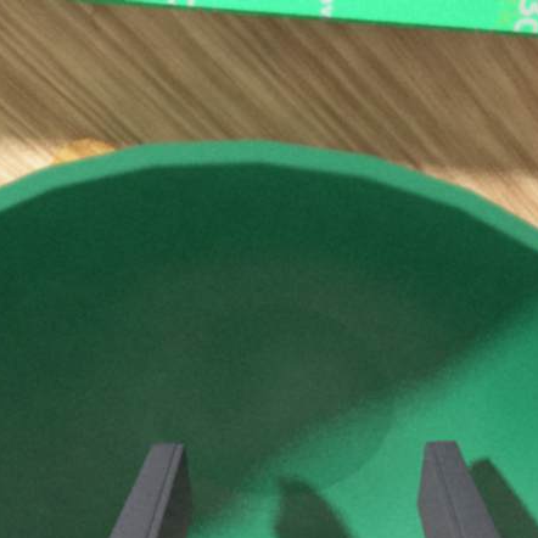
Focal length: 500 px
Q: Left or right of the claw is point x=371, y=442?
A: right
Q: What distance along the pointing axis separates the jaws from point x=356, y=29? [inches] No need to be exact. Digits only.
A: 1
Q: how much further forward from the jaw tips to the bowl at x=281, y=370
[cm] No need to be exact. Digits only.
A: 2
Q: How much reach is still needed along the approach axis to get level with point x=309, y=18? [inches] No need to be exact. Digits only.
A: 1
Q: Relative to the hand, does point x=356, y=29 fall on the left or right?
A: right
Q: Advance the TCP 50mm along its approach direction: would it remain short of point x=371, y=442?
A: no
